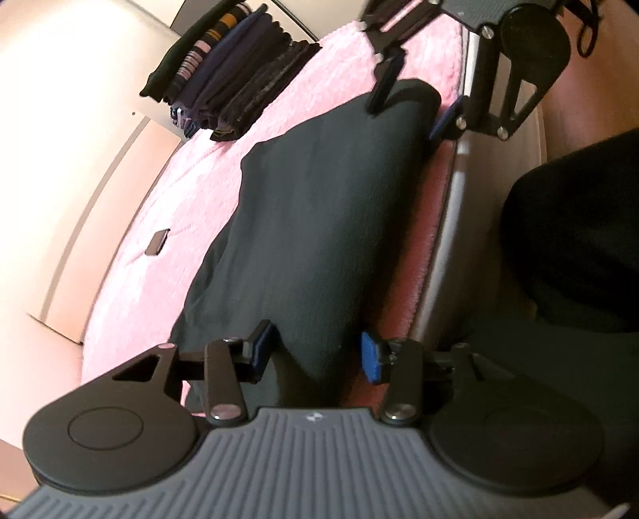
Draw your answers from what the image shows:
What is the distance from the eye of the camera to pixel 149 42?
1492 millimetres

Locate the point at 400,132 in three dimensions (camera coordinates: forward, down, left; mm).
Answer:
(198, -98, -61)

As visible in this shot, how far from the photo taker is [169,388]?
0.071 metres

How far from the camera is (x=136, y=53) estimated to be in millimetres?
1456

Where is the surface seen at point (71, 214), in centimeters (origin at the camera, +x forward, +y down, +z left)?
(136.4, -31.6, 152.2)

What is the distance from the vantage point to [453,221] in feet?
0.595

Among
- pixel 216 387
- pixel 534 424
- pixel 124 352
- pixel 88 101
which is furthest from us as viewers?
pixel 88 101

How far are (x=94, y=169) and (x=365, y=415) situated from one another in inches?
81.83

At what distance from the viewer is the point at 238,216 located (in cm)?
32.0

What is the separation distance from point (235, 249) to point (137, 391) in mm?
241

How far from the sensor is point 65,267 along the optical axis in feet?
4.405

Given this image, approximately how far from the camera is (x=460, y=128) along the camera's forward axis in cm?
17.8

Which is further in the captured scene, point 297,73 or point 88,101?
point 88,101

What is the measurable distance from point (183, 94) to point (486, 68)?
72.4 cm

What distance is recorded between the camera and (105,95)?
4.570 feet

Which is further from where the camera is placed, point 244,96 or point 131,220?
point 131,220

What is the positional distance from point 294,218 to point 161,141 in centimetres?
192.8

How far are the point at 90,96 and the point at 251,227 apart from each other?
210.5 cm

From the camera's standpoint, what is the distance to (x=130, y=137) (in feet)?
5.085

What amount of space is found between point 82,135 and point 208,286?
6.399ft

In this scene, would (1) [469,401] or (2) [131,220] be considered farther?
(2) [131,220]

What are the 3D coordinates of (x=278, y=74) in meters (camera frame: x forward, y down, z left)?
(0.637, -0.481, 0.096)

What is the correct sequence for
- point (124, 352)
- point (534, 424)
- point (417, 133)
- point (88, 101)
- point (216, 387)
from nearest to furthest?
1. point (534, 424)
2. point (216, 387)
3. point (417, 133)
4. point (124, 352)
5. point (88, 101)
